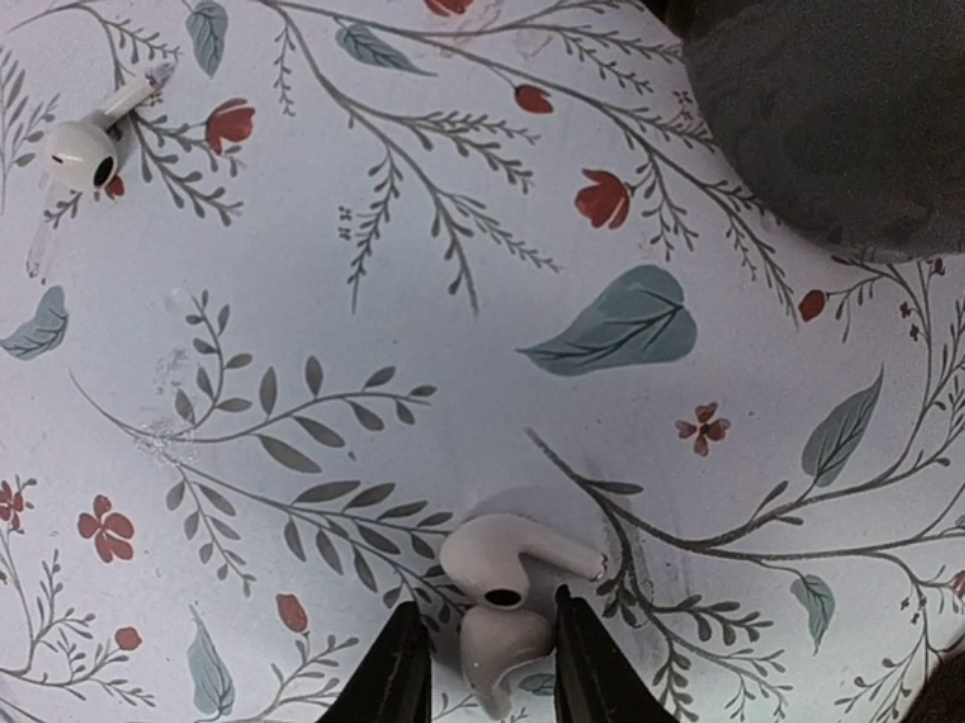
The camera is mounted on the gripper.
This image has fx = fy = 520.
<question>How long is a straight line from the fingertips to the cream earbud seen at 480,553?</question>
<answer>0.021 meters</answer>
